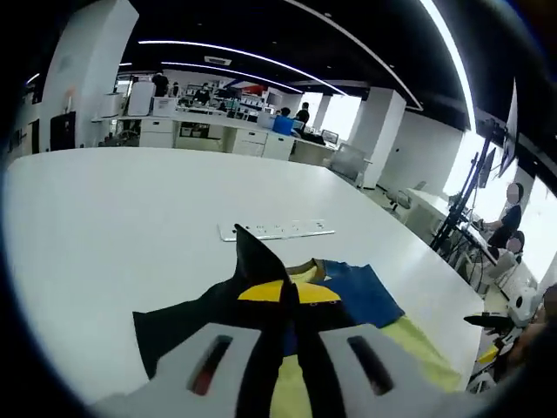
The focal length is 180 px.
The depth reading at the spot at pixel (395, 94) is 3.25m.
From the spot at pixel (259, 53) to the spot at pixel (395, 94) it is 3.62m.
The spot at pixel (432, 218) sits 1.68m from the camera.
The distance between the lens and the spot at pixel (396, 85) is 3.16m.
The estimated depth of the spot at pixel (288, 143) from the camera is 2.39m.
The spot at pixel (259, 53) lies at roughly 3.64m from the camera.
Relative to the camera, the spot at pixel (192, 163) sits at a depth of 0.61m.
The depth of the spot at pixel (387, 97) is 3.35m.
